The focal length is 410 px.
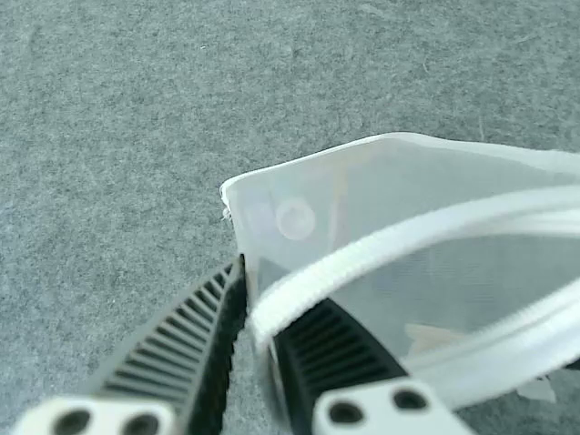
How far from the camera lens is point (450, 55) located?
0.976ft

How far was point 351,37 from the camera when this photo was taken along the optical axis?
31.2 cm

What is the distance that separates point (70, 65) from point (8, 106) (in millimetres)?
58

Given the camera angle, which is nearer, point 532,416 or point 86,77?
point 532,416

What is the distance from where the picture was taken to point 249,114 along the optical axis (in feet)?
0.994

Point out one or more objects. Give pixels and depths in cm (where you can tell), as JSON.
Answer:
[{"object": "zipper band", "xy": [362, 254]}, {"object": "translucent pouch", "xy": [381, 209], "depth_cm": 26.4}]

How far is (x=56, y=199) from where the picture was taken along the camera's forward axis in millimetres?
301

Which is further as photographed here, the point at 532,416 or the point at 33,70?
the point at 33,70

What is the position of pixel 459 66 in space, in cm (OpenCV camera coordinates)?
(12.0, -10.6, 29.4)

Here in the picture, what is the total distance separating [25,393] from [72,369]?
3.4 cm

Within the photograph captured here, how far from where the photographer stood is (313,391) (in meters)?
0.082

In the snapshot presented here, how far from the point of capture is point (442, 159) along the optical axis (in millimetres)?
274

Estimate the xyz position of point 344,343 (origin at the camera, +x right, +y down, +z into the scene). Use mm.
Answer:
(13, 29, 94)

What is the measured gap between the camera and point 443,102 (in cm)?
28.7

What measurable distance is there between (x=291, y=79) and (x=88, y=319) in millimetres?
220

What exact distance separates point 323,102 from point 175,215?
0.133 metres

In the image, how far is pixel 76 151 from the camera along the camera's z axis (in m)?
0.311
